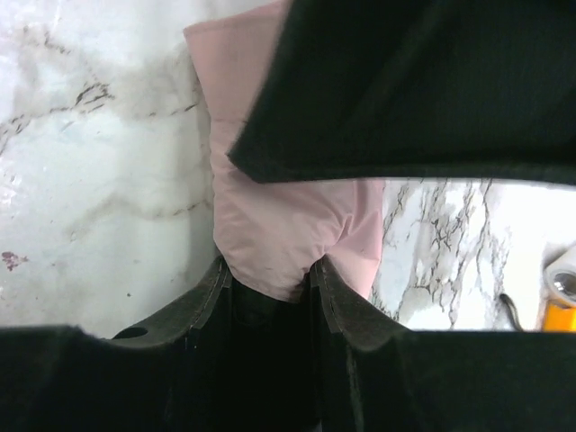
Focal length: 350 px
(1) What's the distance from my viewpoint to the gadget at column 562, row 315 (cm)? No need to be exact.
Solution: About 27 centimetres
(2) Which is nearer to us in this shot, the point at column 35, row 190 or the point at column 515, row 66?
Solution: The point at column 515, row 66
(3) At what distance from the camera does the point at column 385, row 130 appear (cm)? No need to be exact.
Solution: About 8 centimetres
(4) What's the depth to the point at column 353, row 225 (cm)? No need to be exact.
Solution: About 13 centimetres
